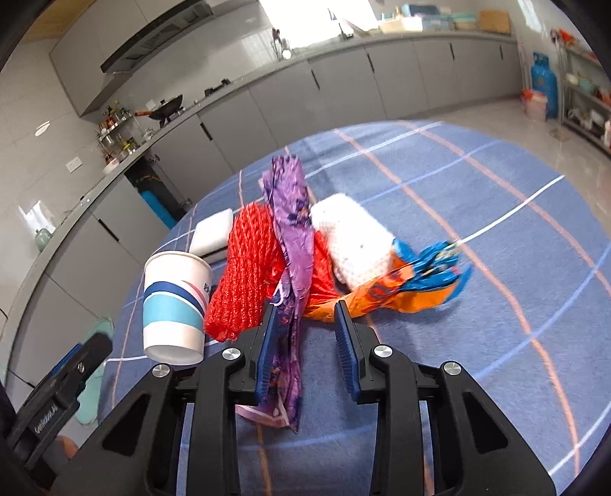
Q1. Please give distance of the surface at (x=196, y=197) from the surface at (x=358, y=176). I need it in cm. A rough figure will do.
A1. Approximately 172 centimetres.

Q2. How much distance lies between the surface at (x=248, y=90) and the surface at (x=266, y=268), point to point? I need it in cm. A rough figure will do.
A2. 155 centimetres or so.

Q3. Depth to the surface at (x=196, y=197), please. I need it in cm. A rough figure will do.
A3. Approximately 169 centimetres.

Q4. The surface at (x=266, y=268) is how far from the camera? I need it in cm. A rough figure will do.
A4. Roughly 15 centimetres from the viewpoint.

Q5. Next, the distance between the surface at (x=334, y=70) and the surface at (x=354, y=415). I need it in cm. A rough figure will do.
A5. Estimated: 174 centimetres.

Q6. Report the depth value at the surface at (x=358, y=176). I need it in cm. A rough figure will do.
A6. That's 26 centimetres.

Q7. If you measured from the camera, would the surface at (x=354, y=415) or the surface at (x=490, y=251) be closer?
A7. The surface at (x=354, y=415) is the nearer one.

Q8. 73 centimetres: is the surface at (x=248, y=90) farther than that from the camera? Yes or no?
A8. yes

